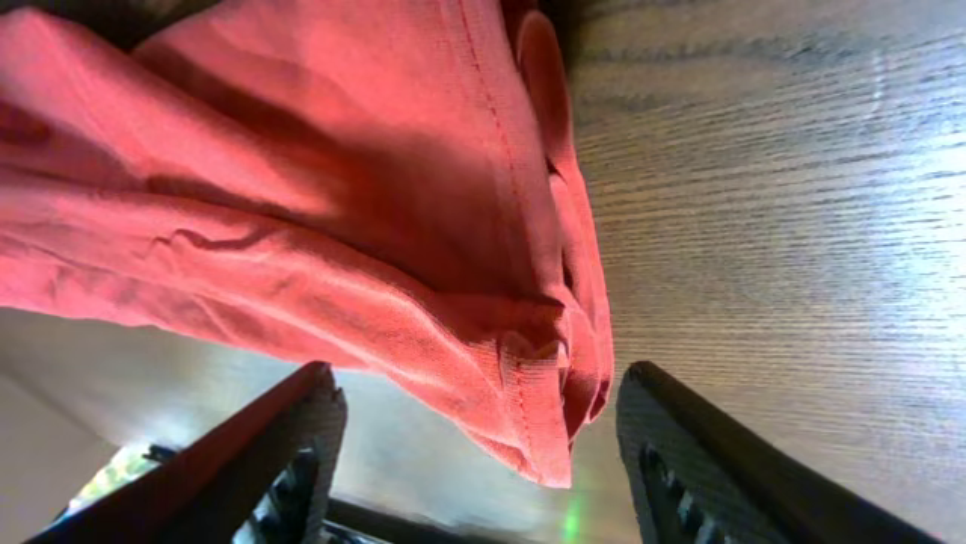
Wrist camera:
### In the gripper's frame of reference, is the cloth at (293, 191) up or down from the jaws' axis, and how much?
Move 3.3 centimeters up.

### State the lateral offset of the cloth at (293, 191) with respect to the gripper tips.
For the cloth: 5.4 centimeters left.

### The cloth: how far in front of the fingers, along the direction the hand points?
About 6.5 centimeters.

